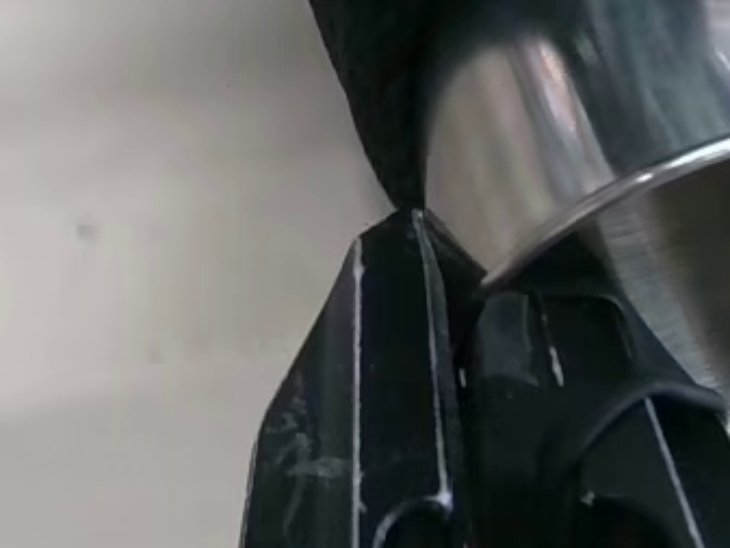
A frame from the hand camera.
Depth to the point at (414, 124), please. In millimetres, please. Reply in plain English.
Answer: Depth: 102 millimeters.
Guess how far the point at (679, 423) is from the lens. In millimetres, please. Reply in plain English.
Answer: Maybe 62 millimeters.
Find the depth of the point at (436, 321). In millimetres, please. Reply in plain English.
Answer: Around 68 millimeters.
